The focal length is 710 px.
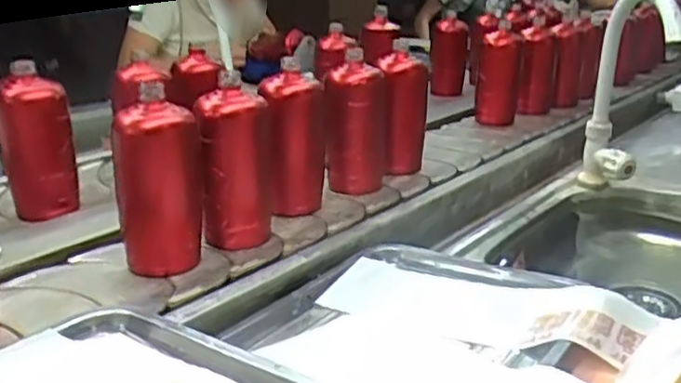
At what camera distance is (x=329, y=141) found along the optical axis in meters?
0.993

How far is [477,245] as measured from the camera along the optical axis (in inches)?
34.18

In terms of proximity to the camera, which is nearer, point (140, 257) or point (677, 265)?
point (140, 257)

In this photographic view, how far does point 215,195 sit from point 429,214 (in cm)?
29.3

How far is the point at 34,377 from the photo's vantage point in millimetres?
496

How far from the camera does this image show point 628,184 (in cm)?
103.3

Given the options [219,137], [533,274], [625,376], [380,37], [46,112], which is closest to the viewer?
[625,376]

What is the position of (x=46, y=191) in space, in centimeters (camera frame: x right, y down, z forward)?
(-37.0, -0.1, 89.5)

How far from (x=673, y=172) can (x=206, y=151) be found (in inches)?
36.67

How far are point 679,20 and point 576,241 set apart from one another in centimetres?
37.6

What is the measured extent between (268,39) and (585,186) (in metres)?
1.495

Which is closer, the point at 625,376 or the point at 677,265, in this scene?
the point at 625,376

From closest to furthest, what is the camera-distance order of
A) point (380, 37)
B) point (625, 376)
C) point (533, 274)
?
point (625, 376), point (533, 274), point (380, 37)

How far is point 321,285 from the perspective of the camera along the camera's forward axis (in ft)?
2.390

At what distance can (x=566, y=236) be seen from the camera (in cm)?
102.8

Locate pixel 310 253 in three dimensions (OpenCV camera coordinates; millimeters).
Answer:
(-32, 65, 753)

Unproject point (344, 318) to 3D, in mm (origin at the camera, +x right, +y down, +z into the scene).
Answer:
(4, 123, 692)

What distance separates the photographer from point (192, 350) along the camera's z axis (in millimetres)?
514

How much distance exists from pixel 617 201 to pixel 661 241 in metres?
0.135

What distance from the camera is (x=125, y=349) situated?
53.8cm

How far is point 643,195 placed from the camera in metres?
1.039

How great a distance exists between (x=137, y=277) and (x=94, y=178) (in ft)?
1.314

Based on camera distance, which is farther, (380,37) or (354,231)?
(380,37)
